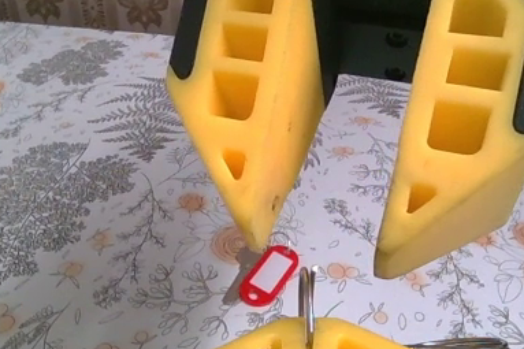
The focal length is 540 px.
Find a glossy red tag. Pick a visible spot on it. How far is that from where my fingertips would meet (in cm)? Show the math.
Where the fingertips would meet: pixel (309, 343), depth ≈ 9.4 cm
Glossy red tag: pixel (264, 281), depth ≈ 32.2 cm
Forward = object depth - fingertip depth = 32.2 - 9.4 = 22.8 cm
Right of the fingertips ≈ -2.2 cm
Down from the fingertips ≈ 4.6 cm
Total distance = √(forward² + right² + down²) = √(22.8² + (-2.2)² + 4.6²) = 23.4 cm
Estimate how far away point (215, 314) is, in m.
0.302
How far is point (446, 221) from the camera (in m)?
0.100
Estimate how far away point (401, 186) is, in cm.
9.9
